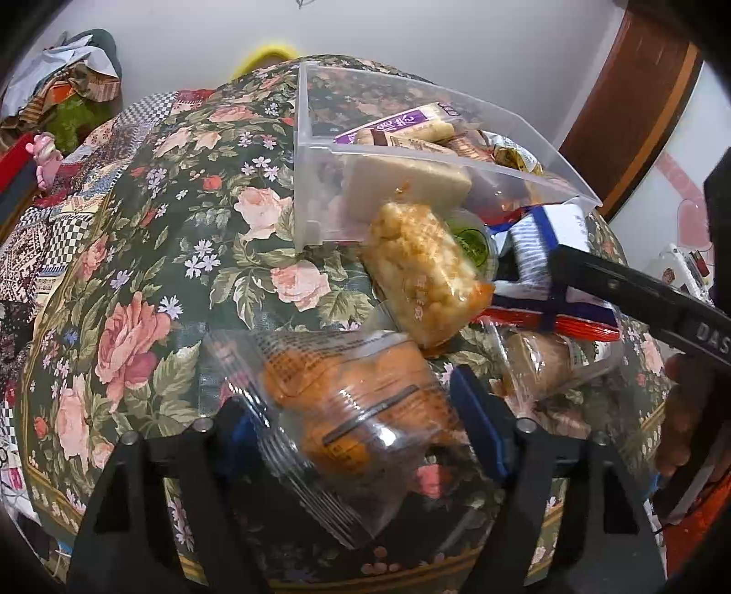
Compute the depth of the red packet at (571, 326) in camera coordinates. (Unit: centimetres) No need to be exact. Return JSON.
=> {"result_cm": 12}
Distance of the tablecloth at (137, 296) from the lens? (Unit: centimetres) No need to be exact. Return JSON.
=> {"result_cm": 12}
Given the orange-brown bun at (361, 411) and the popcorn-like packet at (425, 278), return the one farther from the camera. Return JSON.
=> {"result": "popcorn-like packet"}
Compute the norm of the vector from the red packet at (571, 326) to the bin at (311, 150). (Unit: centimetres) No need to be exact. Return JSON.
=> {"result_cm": 15}
